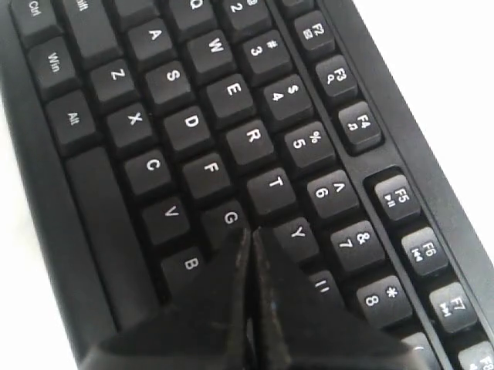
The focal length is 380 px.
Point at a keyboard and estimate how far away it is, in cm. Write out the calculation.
Position in the image: (182, 123)
Endpoints: (25, 185), (448, 185)
Size in the image = 448 - 25 = 423 px
True size ≈ 15.3 cm
Depth = focal length * true size / size in the image = 380 * 15.3 / 423 = 13.7 cm
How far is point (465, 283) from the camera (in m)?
0.124
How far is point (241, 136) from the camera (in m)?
0.137
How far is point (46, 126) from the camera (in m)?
0.146
